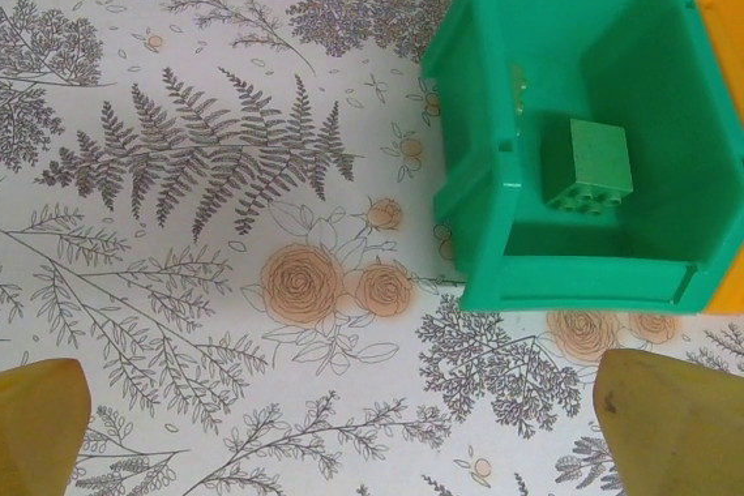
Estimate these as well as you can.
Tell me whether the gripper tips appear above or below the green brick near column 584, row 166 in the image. In the image, the gripper tips are below the green brick near column 584, row 166.
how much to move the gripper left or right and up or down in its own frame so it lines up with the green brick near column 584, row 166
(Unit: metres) The sideways and vertical offset from the gripper's axis to the green brick near column 584, row 166 is 0.128 metres to the right and 0.029 metres down.
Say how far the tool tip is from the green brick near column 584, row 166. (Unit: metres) The green brick near column 584, row 166 is located 0.215 metres from the end effector's fingertips.
